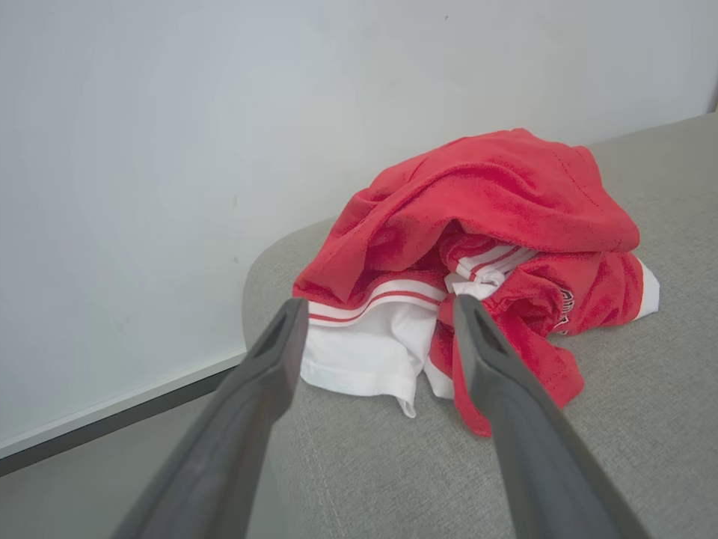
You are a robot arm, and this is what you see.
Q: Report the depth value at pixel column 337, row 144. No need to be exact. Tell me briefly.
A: Estimated at 60 cm.
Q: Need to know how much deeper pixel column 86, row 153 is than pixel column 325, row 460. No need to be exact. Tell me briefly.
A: 25 cm behind.
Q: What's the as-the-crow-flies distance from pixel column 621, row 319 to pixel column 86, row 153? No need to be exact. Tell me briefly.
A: Around 63 cm, point to point.
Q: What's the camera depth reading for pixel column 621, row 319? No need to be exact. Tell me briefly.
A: Looks like 27 cm.
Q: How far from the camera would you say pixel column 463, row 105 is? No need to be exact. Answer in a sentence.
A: It's 64 cm away.
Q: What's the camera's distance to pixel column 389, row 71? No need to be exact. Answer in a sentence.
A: I'd estimate 58 cm.
